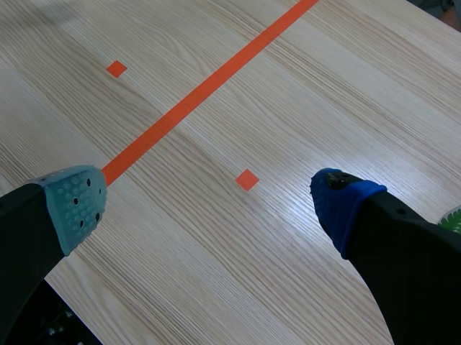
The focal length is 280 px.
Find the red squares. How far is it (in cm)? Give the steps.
Location: (246, 180)
Endpoints: (240, 174), (253, 186)
Apparent size = sqrt((253 - 240)^2 + (186 - 174)^2) = 18 px
True size: about 2.0 cm
Depth = focal length * true size / apparent size = 280 * 2.0 / 18 = 31.1 cm
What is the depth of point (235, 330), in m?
0.264
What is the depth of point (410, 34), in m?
0.409
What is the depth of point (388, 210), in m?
0.078
